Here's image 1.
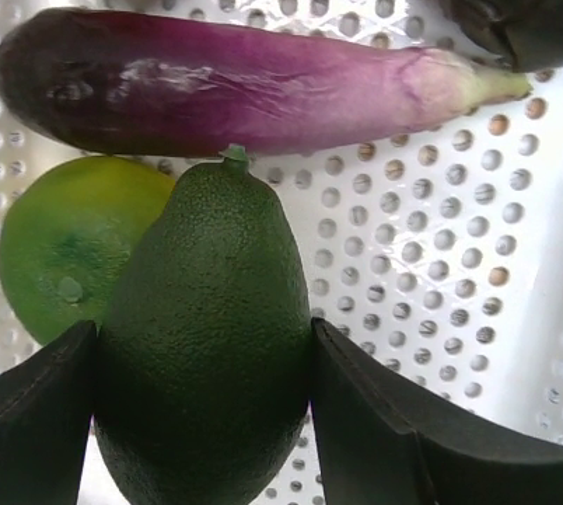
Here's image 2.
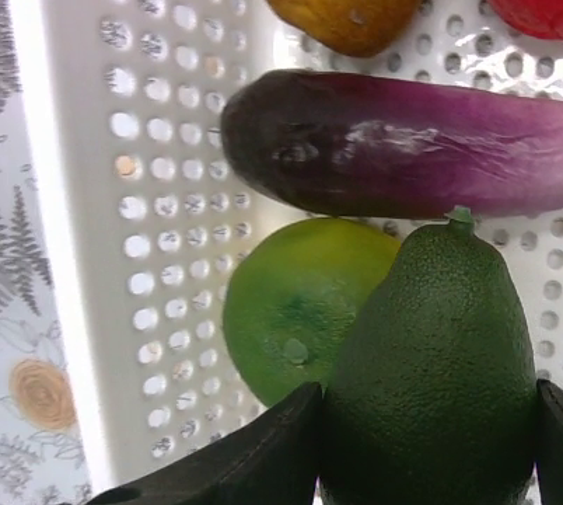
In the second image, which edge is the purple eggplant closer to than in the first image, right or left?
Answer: Right.
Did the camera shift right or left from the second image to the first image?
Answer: Right.
